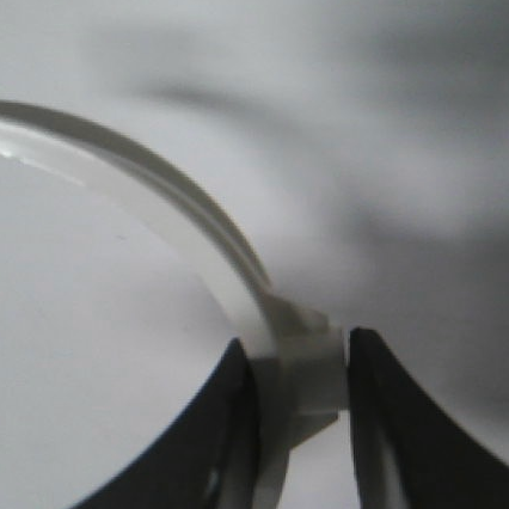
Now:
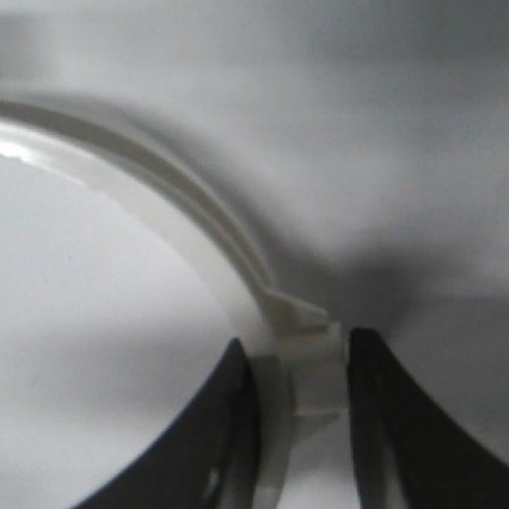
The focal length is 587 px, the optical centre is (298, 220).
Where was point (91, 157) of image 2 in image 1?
moved
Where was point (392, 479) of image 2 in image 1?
on the gripper
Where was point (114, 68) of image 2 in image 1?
out of view
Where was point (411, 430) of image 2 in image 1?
on the gripper
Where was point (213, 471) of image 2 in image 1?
on the gripper
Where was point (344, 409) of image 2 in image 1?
on the gripper
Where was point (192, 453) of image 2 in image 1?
on the gripper
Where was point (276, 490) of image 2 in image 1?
on the gripper
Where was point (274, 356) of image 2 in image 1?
on the gripper
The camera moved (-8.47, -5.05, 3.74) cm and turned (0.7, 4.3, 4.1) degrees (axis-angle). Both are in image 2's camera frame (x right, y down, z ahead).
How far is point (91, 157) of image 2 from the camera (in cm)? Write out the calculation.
Match in image 1: it moved, so can't triangulate
Estimated depth ≈ 11.3 cm
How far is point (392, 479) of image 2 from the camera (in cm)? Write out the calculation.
Match in image 1: it moves with the camera, so can't triangulate
Estimated depth ≈ 6.8 cm
